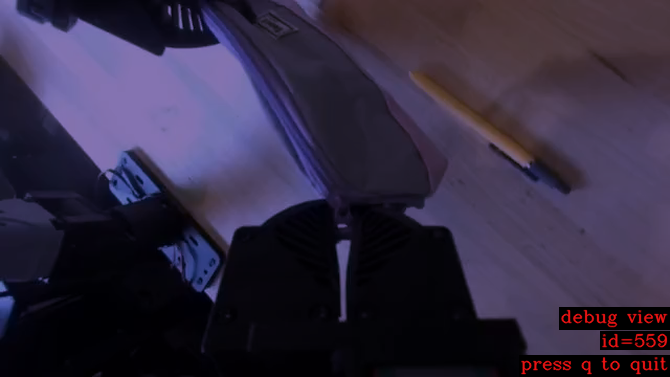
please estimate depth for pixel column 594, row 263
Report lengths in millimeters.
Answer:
287 millimetres
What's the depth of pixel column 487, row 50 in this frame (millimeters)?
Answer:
293 millimetres
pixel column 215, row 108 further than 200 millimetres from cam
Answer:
yes
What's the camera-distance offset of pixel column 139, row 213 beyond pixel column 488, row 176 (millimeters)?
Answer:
126 millimetres
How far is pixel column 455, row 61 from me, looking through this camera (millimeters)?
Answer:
304 millimetres
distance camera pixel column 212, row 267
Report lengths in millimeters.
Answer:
463 millimetres
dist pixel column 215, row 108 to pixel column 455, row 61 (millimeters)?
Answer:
263 millimetres
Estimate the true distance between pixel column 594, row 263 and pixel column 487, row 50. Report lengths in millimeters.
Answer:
179 millimetres
